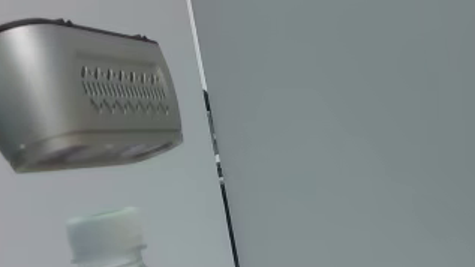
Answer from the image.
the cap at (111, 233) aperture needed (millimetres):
19
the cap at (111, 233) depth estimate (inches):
15.6
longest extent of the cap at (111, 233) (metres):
0.031
